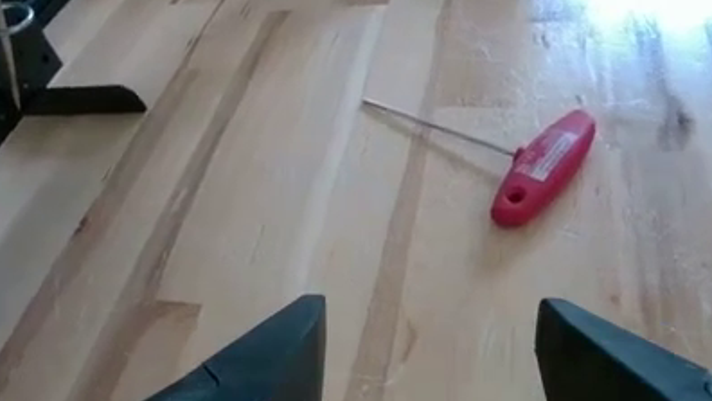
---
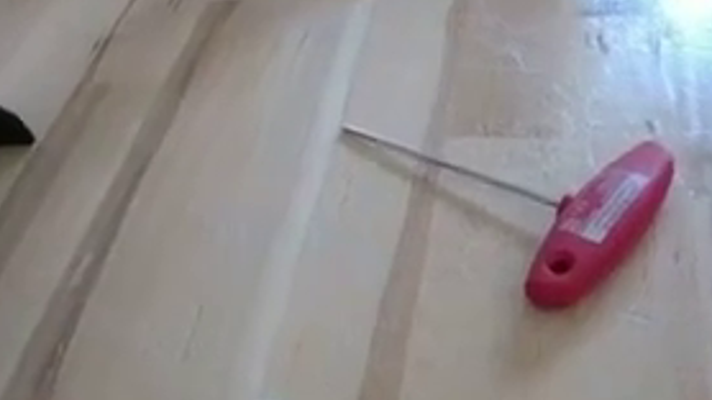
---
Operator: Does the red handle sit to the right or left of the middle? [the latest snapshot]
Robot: right
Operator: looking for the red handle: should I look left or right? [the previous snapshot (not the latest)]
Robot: right
